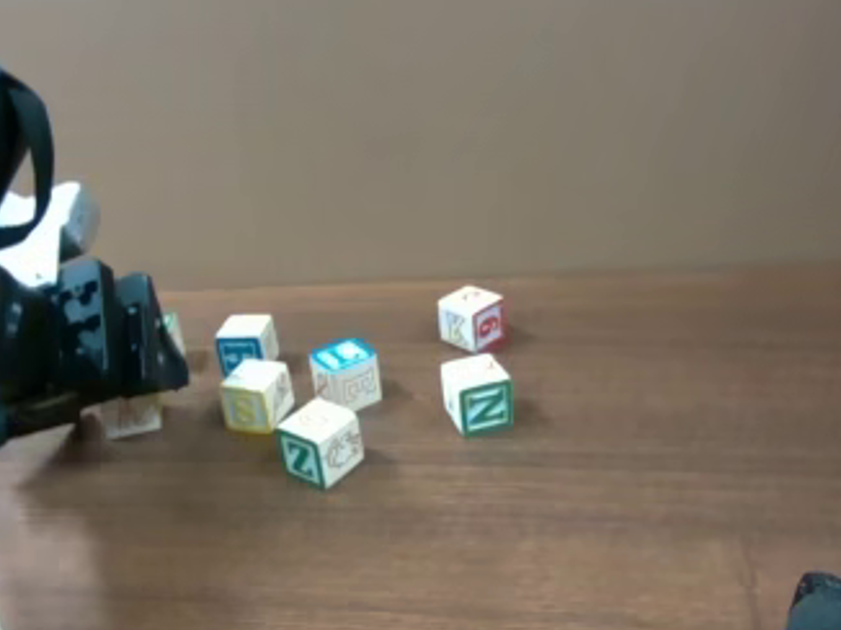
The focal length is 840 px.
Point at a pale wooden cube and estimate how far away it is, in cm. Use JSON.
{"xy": [261, 380], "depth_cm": 46.7}
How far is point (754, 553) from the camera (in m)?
0.35
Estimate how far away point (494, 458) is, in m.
0.43
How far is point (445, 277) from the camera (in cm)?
64.4
